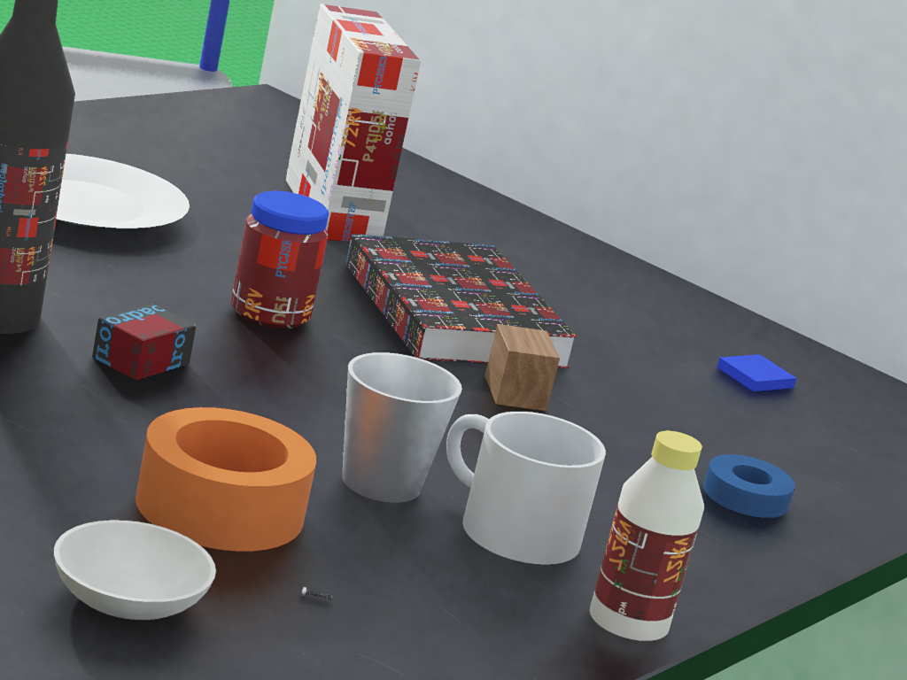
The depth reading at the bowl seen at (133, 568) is 1.33 meters.
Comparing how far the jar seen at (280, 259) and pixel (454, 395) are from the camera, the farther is the jar seen at (280, 259).
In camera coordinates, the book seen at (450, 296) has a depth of 1.82 meters.
